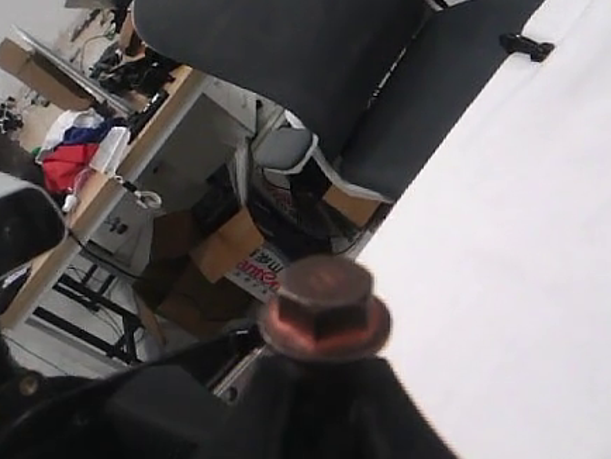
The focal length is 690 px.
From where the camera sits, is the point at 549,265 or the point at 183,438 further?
the point at 549,265

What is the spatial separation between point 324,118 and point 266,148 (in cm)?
30.7

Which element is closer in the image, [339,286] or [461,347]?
[339,286]

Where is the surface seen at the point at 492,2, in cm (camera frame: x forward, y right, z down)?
(142.4, 38.9, -47.4)

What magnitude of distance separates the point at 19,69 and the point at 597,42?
163.5 centimetres

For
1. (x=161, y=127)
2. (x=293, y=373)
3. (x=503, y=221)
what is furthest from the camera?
(x=161, y=127)

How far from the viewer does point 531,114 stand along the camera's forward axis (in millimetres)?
639

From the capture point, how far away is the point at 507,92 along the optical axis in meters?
0.69

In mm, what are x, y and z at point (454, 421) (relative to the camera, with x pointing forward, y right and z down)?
(515, 111, 143)

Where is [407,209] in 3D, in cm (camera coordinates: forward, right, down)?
(70.8, 10.5, -2.1)

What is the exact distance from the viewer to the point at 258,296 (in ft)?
7.04

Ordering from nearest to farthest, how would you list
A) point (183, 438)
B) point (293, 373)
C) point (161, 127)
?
1. point (293, 373)
2. point (183, 438)
3. point (161, 127)

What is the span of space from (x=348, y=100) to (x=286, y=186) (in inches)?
23.98

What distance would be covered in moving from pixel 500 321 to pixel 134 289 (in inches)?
74.07

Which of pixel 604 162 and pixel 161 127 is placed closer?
pixel 604 162

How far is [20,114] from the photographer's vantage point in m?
3.44

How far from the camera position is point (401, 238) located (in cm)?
68.9

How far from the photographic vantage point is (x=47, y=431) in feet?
0.58

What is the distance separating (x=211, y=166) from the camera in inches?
100.03

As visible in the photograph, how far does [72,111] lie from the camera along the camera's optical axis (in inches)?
75.99

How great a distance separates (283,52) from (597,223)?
3.443 feet

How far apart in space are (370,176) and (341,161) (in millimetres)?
155

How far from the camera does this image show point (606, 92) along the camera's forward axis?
58.2cm
